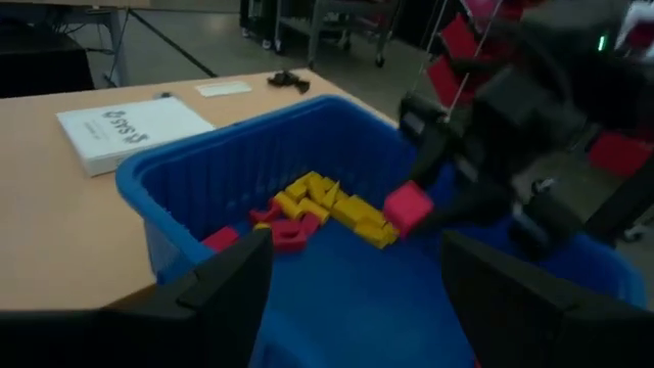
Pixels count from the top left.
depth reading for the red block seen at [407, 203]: 28 centimeters
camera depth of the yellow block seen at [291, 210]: 63 centimeters
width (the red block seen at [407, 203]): 4 centimeters
